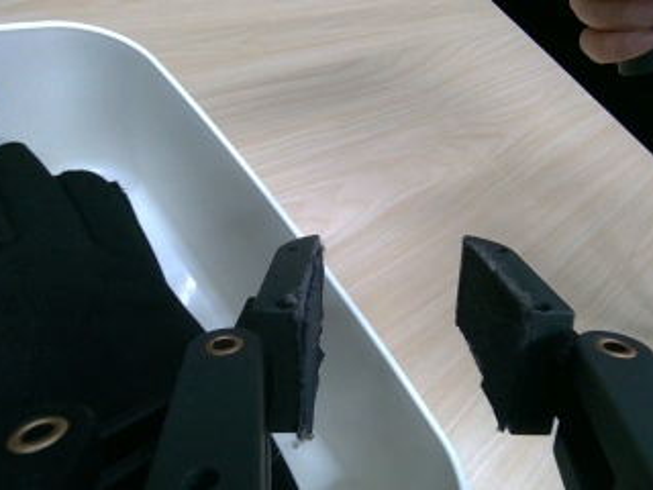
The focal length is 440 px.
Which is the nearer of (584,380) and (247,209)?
(584,380)

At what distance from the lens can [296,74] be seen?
1.280 ft

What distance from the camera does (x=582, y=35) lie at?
0.23m

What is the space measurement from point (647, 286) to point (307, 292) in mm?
425

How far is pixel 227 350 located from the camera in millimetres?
71

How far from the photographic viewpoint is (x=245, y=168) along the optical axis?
196mm

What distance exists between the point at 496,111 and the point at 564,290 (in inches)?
8.25

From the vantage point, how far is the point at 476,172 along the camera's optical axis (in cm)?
39.7

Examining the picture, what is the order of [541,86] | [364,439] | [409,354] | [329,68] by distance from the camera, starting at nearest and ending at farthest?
[364,439] < [409,354] < [329,68] < [541,86]

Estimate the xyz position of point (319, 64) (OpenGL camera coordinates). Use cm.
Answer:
(-0.6, 16.5, -40.6)

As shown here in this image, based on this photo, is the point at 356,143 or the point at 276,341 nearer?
the point at 276,341

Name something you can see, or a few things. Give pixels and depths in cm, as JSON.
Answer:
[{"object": "gloves", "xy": [33, 276], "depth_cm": 15.1}]

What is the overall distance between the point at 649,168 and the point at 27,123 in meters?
0.60

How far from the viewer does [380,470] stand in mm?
196

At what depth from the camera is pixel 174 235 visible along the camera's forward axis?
10.60 inches

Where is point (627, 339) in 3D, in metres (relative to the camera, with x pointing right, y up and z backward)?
(0.048, -0.015, -0.067)

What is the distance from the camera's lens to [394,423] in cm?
17.6
